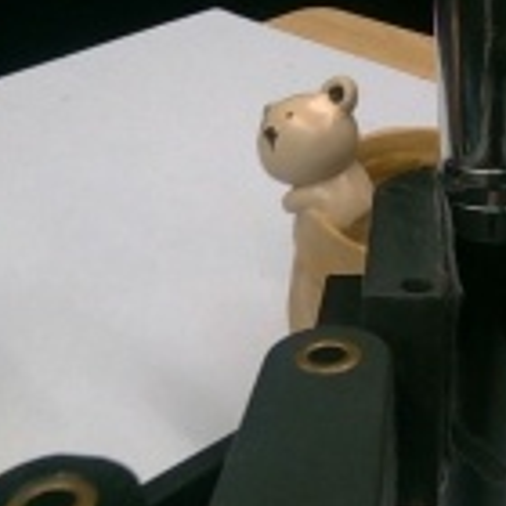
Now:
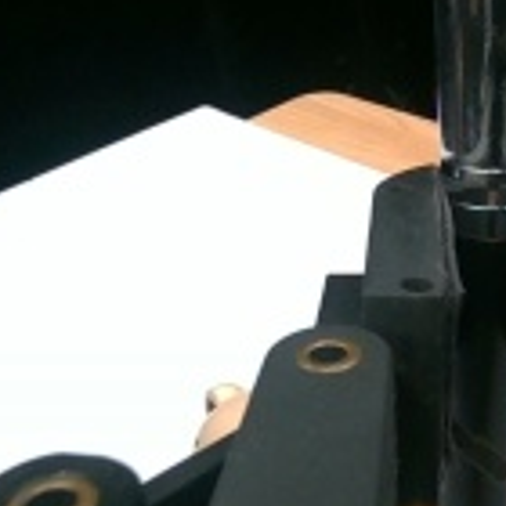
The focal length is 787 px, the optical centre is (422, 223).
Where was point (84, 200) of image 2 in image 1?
[111, 74]
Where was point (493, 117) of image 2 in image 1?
moved
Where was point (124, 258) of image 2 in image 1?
[151, 116]
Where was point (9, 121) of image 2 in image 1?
[9, 42]
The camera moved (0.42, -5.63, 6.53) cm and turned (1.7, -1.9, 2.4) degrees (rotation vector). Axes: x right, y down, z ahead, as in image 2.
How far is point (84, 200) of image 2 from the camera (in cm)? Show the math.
Same point in image 1: (111, 74)
Lens distortion: small
With the camera's turn undone = (111, 74) rotated by (-1.7, 1.9, -2.4) degrees = (137, 112)
Shift in y = 112 - 200 = -88 px
Pixels from centre = 112 - 223 = -111 px
Depth = (focal length · move down - pixels from centre · move ahead) / shift = (787 · (-5.63) - (-111) · 6.53) / (-88) = (-4430.81 - (-724.83)) / (-88) = -3705.98 / (-88) = 42.1 cm
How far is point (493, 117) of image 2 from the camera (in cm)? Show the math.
Same point in image 1: it moved, so can't triangulate
Estimated depth ≈ 8.6 cm
